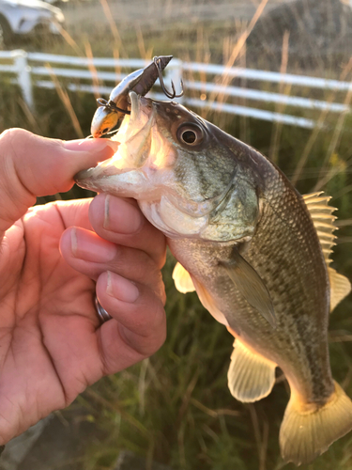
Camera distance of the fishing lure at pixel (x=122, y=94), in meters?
Approximately 0.192 meters.
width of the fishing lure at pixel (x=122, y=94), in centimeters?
Approximately 1.3 centimeters.
